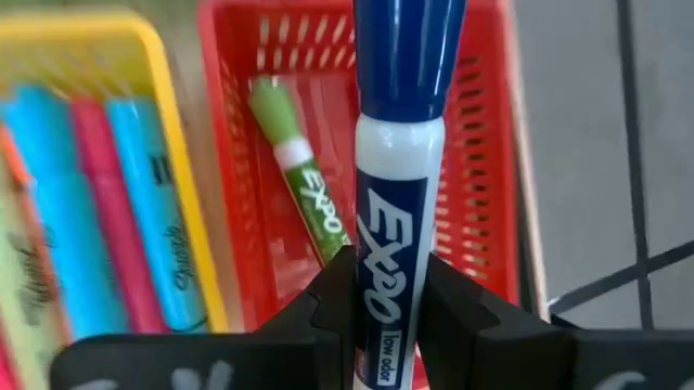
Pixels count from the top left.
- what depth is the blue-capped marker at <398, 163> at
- 0.062 m.
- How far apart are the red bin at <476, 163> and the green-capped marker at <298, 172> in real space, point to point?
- 0.081 m.
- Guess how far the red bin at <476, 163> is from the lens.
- 0.160 m.
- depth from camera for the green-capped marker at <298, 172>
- 0.157 m.
